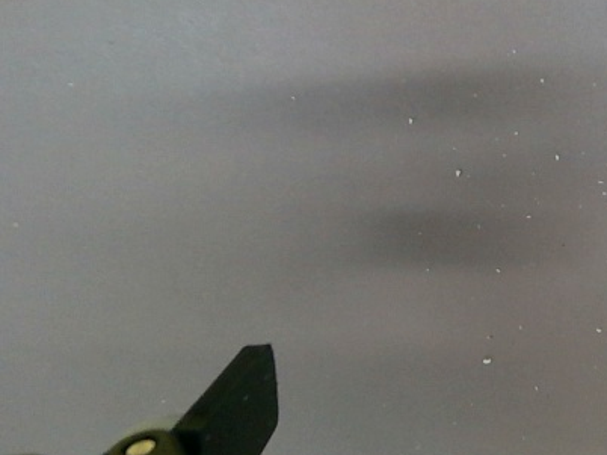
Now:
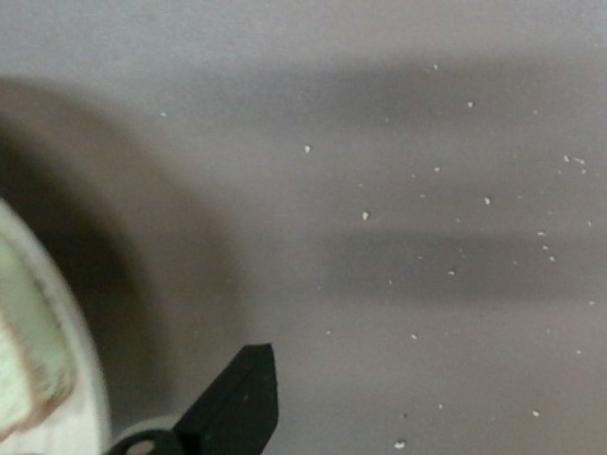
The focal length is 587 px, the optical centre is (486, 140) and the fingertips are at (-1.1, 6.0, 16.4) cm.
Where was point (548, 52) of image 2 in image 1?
[604, 37]
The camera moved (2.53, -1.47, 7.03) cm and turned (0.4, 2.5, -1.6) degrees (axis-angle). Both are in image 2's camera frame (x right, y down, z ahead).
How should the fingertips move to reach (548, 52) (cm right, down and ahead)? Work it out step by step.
Match in image 1: (604, 37)
Lens distortion: small
Corrected for the turn = (604, 37) rotated by (-0.4, -2.5, 1.6) degrees = (580, 45)
Disparity in x = 580 - 548 = 32 px
Pixels from centre = 580 - 486 = 94 px
Depth = (focal length * move right - pixels from centre * move ahead) / disparity = (587 * 2.53 - 94 * 7.03) / 32 = (1485.11 - 660.82) / 32 = 824.29 / 32 = 25.8 cm
Right of the camera = (x - centre x) * depth / focal length = (548 - 486) * 25.8 / 587 = 2.7 cm
Down from the camera = (y - centre y) * depth / focal length = (52 - 140) * 25.8 / 587 = -3.9 cm
Offset = (right, down, depth) - fingertips = (2.7, -3.9, 25.8) - (-1.1, 6.0, 16.4) = (3.8, -9.9, 9.4) cm
Would the fingertips close on that exact spot? no
